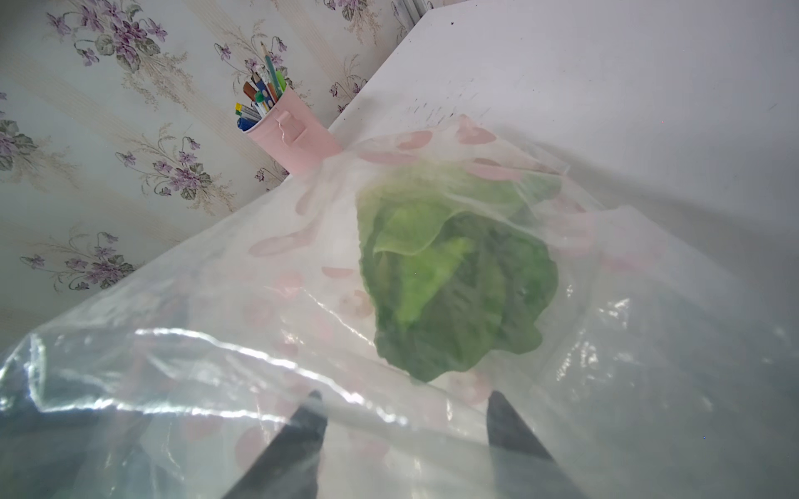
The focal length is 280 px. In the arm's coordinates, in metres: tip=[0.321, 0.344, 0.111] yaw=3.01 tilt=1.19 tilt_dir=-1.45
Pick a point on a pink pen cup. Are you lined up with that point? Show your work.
Pink pen cup: at (289, 134)
Where the gripper would land if lowered straight down: (493, 436)
Offset right in the image ≈ -0.196 m
Offset up in the image ≈ 0.336 m
Image right, in the arm's axes = (cos(yaw), sin(yaw)) = (cos(3.01), sin(3.01)) = (-0.991, 0.131)
Image up, in the arm's axes = (-sin(yaw), cos(yaw)) = (-0.131, -0.991)
Move = offset right · image right + offset up · image up = -0.196 · (-0.991, 0.131) + 0.336 · (-0.131, -0.991) = (0.150, -0.359) m
Goal = tip + move = (0.321, 0.344) + (0.150, -0.359) = (0.471, -0.015) m
Distance to move = √(0.150² + (-0.359)²) = 0.389 m
Lined up (within 0.02 m)? 0.389 ≥ 0.02, so no
